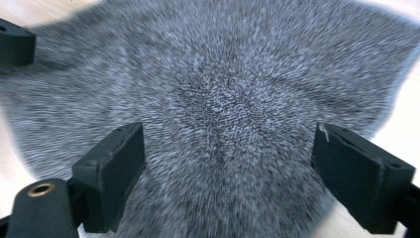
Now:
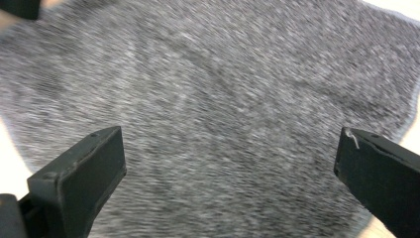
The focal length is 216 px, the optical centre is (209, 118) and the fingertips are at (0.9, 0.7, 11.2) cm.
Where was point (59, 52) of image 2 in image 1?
[61, 67]
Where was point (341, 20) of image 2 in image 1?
[323, 17]
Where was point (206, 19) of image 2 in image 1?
[192, 20]
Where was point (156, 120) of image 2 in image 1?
[148, 123]
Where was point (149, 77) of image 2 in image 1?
[143, 83]
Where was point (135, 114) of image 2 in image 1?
[129, 118]
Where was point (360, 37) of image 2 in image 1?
[341, 33]
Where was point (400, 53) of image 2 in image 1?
[382, 49]
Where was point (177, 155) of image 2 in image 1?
[166, 153]
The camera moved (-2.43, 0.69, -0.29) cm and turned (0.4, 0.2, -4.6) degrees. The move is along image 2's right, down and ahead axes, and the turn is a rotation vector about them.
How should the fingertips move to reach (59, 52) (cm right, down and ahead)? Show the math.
Same point in image 1: (61, 67)
Lens distortion: small
Corrected for the turn = (61, 67) rotated by (-0.4, -0.2, 4.6) degrees = (65, 57)
Disparity in x = 65 − 59 = 6 px, too small to triangulate
Depth ≈ 18.8 cm
Right of the camera ≈ -13.2 cm
Down from the camera ≈ -5.9 cm
From the fingertips = (right, down, depth) − fingertips = (-13.2, -5.9, 18.8) − (0.9, 0.7, 11.2) = (-14.1, -6.6, 7.6) cm
Between the fingers? no
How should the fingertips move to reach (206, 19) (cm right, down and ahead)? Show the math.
Same point in image 1: (192, 20)
Lens distortion: small
Corrected for the turn = (192, 20) rotated by (-0.4, -0.2, 4.6) degrees = (199, 21)
Disparity in x = 199 − 206 = -7 px, too small to triangulate
Depth ≈ 19.7 cm
Right of the camera = (x − centre x) × depth ÷ focal length = (206 − 209) × 19.7 ÷ 216 = -0.3 cm
Down from the camera = (y − centre y) × depth ÷ focal length = (19 − 118) × 19.7 ÷ 216 = -9.0 cm
From the fingertips = (right, down, depth) − fingertips = (-0.3, -9.0, 19.7) − (0.9, 0.7, 11.2) = (-1.2, -9.7, 8.5) cm
Between the fingers? no
